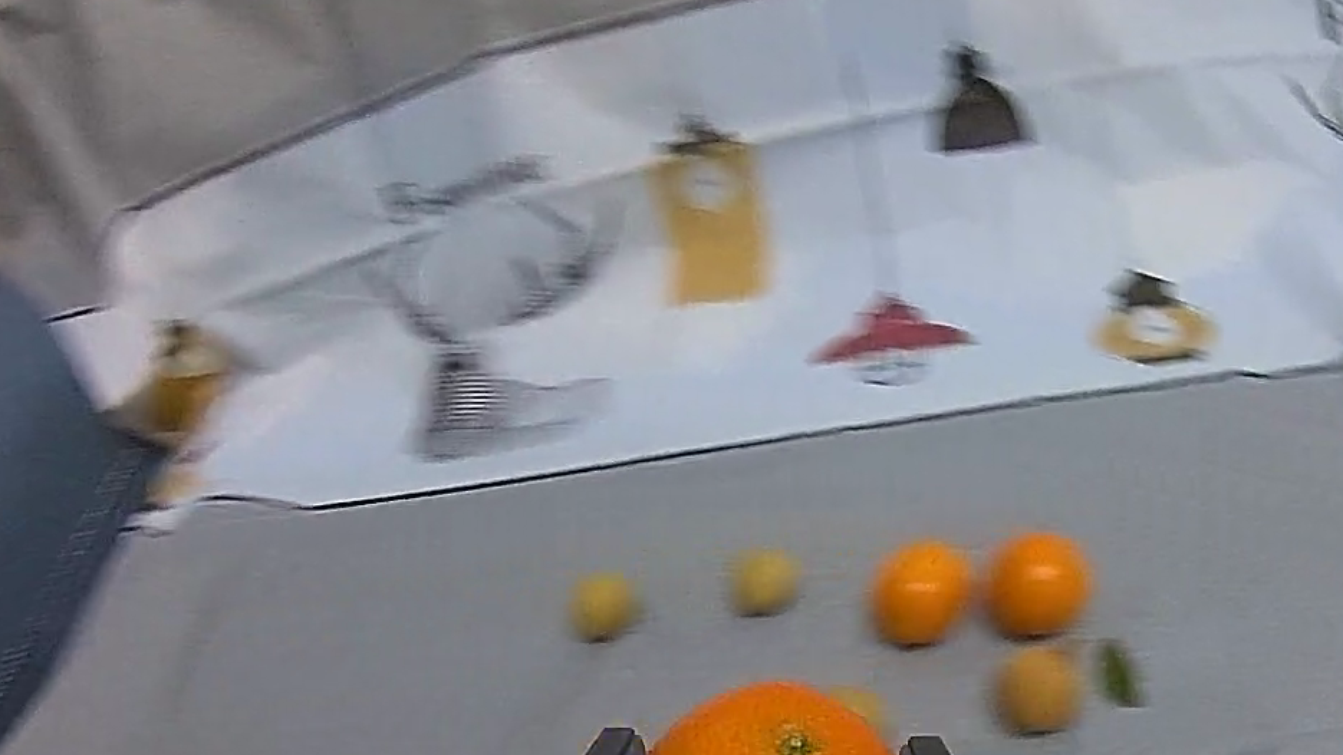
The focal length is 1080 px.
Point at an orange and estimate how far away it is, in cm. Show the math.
Pixel: (1036, 590)
Endpoints: (988, 585), (1089, 585)
Span in the image = 1089 - 988 = 101 px
True span ~ 3.8 cm
Depth = focal length * true span / span in the image = 1080 * 3.8 / 101 = 40.6 cm
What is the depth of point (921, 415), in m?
0.519
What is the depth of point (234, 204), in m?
0.636
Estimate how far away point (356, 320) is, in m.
0.689
